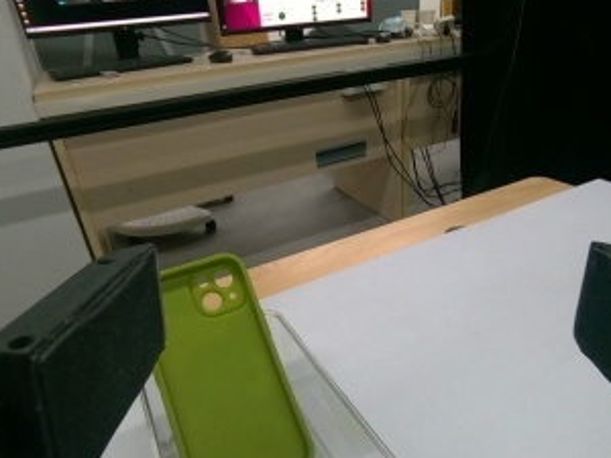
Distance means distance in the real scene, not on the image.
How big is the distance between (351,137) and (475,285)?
1295 millimetres

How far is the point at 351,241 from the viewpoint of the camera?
59.1cm

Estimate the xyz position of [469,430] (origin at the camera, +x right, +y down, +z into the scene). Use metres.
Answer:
(0.112, 0.138, 0.295)

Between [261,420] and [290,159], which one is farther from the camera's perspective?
[290,159]

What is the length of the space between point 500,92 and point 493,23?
0.216 m

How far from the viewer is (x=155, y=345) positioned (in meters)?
0.088

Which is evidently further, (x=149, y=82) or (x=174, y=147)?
(x=174, y=147)

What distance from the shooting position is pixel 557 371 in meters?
0.333

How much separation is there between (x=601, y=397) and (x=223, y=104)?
97.9 centimetres

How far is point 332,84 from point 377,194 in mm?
890

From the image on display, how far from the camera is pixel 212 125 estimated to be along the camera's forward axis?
1431 mm

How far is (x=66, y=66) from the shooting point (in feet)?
6.042

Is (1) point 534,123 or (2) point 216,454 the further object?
(1) point 534,123

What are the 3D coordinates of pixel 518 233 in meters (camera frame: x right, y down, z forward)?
(0.260, 0.005, 0.528)

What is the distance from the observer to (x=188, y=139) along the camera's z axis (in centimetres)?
141.5

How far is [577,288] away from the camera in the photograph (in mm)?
423

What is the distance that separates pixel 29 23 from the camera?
4.783 feet

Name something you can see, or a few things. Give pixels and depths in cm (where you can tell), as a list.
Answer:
- wooden desk [225, 143]: 147.4 cm
- green phone case [229, 377]: 28.5 cm
- clear tray [337, 408]
